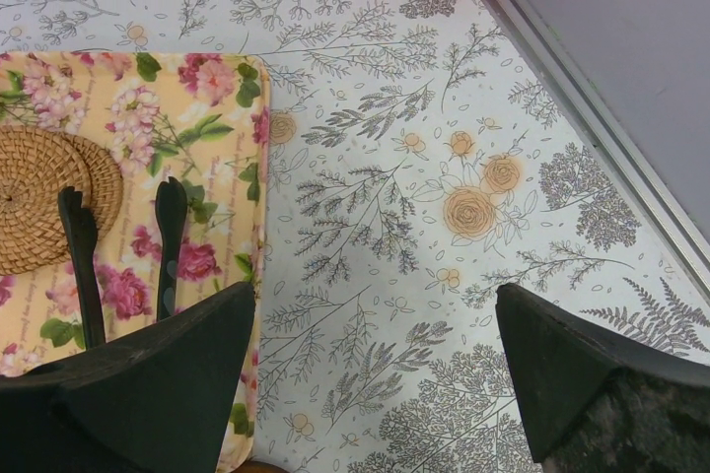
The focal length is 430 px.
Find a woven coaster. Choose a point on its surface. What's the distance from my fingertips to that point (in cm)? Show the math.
Where the fingertips would meet: at (374, 294), depth ≈ 14.9 cm
Woven coaster: at (17, 162), depth ≈ 29.6 cm
Forward = object depth - fingertip depth = 29.6 - 14.9 = 14.7 cm
Right of the fingertips ≈ -25.1 cm
Down from the fingertips ≈ -7.4 cm
Distance = √(forward² + right² + down²) = √(14.7² + (-25.1)² + (-7.4)²) = 30.0 cm
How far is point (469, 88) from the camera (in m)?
0.342
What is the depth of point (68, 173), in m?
0.297
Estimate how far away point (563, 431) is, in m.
0.096
